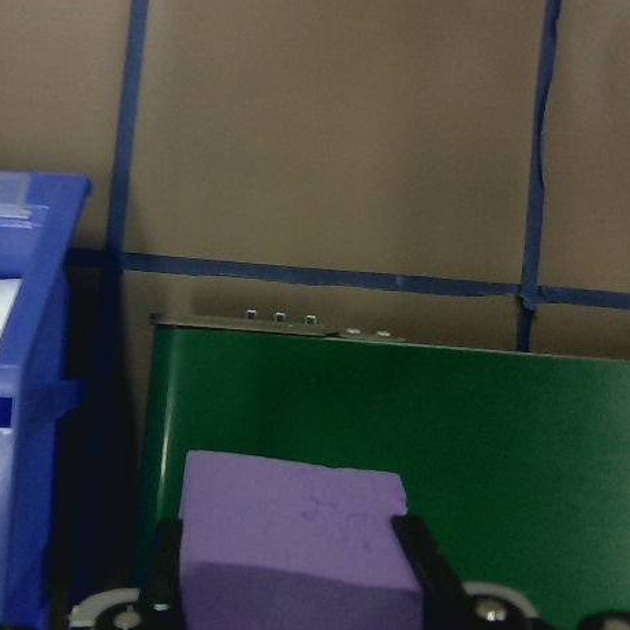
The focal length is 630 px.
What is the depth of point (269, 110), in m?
0.365
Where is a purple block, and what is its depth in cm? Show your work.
Pixel: (294, 566)
Opposite edges: (181, 552), (402, 552)
Span in the image = 402 − 181 = 221 px
True span ≈ 4.7 cm
Distance from the camera = focal length × true span / span in the image = 630 × 4.7 / 221 = 13.4 cm
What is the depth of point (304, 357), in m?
0.289
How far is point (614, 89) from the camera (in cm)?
37.7
